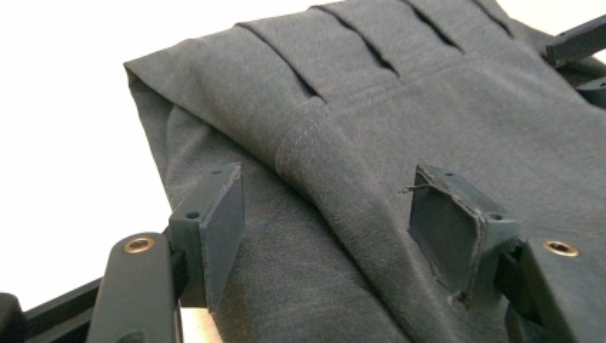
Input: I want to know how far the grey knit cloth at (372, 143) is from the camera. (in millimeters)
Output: It's about 127 millimeters away.
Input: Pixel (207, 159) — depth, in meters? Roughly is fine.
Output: Roughly 0.13 meters from the viewpoint.
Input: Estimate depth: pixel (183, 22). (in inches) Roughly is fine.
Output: The depth is 8 inches.
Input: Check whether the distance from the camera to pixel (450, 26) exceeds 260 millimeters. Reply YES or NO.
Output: NO
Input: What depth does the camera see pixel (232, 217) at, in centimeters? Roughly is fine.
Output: It's 9 centimeters away.
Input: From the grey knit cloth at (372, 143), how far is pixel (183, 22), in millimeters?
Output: About 168 millimeters apart.
